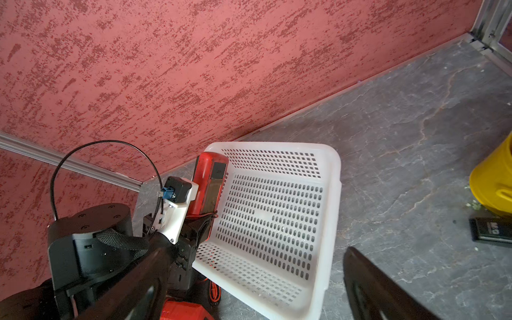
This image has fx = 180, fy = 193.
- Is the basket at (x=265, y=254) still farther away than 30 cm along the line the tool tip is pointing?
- No.
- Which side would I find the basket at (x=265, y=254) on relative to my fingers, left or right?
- Right.
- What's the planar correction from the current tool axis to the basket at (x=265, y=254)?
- Right: 2.6 cm, then down: 26.5 cm.
